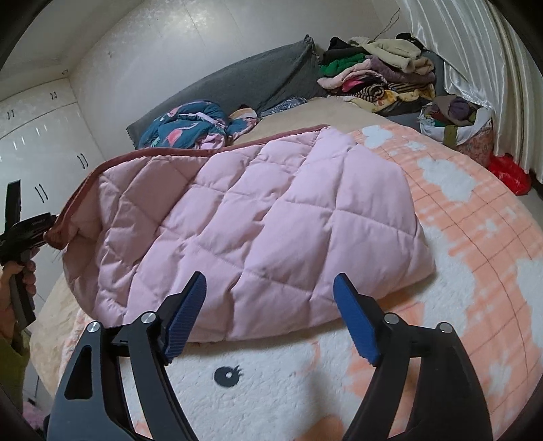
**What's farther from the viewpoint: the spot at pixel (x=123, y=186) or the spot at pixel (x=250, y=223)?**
the spot at pixel (x=123, y=186)

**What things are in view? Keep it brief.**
Bed, quilted blanket, patterned bedding, clothes piles, headboard, cabinets, curtain, black gripper parts, a hand

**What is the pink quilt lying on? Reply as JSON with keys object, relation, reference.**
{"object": "pink quilt", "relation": "on", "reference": "bed"}

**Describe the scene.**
A bedroom seen from a gripper camera, with black gripper fingers at the bottom edge. A pale pink quilted blanket lies partly folded on a bed with patterned bedding, and someone at the left holds a black device near its raised end. Piles of clothes, white cabinets and a light curtain are in the background.

